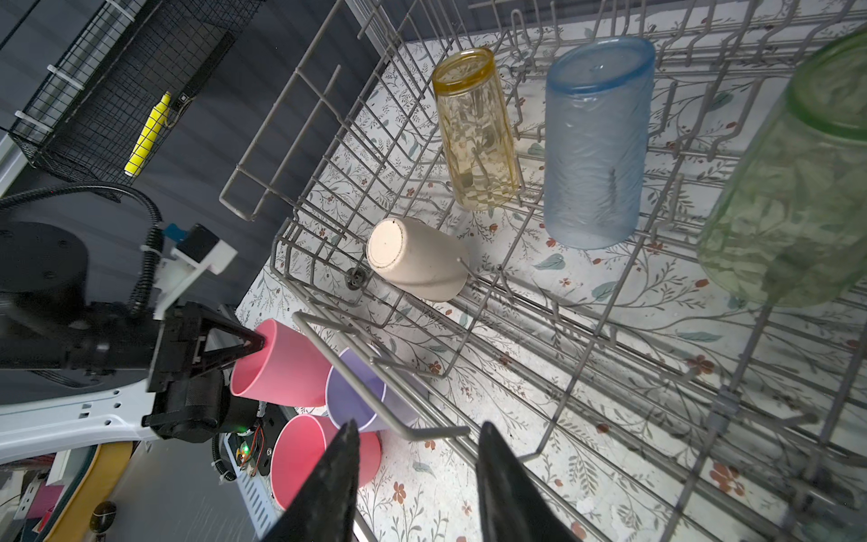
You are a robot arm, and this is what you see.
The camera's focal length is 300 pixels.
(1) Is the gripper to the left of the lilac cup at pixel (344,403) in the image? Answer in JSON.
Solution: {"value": false}
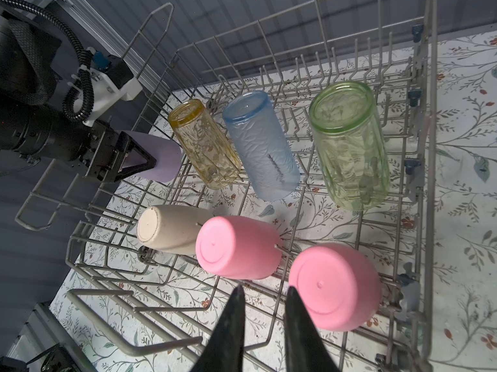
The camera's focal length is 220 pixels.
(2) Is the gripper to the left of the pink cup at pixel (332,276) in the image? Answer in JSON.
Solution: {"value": true}
